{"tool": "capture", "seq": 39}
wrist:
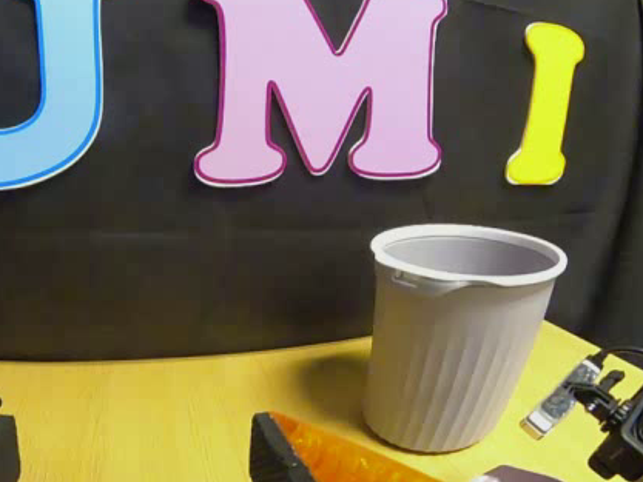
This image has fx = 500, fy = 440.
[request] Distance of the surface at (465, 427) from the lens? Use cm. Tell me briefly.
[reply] Looks like 54.1 cm.
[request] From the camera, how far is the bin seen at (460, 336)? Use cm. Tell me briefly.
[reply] About 50.6 cm.
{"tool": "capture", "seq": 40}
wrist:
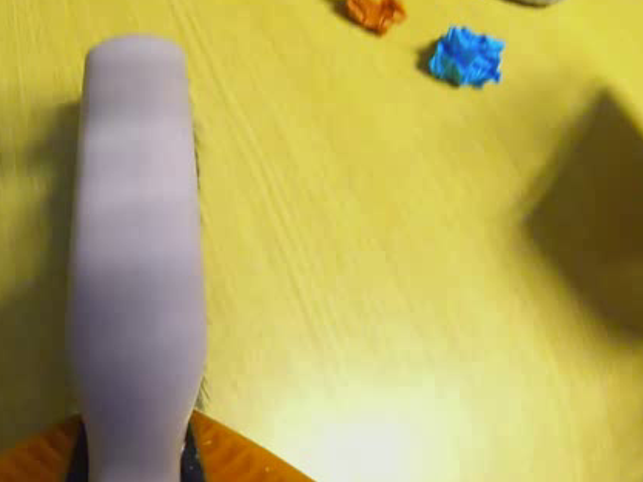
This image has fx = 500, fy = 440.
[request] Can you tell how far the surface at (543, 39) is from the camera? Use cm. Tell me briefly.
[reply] 33.1 cm.
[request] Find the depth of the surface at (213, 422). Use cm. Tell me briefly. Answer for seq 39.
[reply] Around 62.3 cm.
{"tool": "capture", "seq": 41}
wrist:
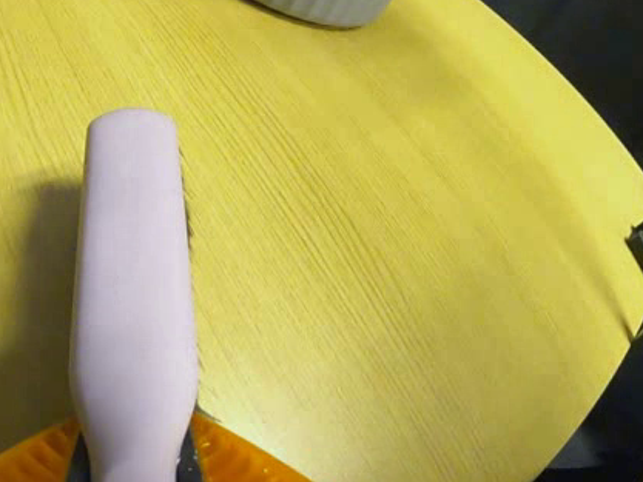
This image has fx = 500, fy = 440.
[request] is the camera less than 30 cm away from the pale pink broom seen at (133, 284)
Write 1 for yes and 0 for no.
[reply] 1
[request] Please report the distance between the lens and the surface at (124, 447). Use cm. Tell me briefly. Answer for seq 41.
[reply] About 10.6 cm.
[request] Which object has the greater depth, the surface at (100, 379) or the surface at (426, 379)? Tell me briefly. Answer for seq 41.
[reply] The more distant is the surface at (426, 379).
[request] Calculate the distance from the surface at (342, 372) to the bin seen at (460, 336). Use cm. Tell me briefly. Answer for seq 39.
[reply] About 31.4 cm.
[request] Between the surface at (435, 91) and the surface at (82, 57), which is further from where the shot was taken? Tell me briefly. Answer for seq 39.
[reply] It would be the surface at (435, 91).
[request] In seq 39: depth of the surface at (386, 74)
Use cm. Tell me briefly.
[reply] 69.0 cm.
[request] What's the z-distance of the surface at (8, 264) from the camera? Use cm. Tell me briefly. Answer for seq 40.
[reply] The camera is 15.3 cm from the surface at (8, 264).
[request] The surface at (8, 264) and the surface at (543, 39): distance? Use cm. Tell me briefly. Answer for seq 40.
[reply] Around 39.1 cm, point to point.
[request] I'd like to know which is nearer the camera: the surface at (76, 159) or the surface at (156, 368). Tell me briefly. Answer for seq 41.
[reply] It's the surface at (156, 368).
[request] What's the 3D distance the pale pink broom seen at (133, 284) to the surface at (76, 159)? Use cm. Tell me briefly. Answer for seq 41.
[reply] My estimate is 14.0 cm.
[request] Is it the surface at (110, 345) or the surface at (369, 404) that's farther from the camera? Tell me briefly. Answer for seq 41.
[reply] That's the surface at (369, 404).
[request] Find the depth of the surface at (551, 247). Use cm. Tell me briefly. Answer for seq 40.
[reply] Roughly 23.9 cm.
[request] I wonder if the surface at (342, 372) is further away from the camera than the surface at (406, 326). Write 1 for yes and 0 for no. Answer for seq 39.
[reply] 1
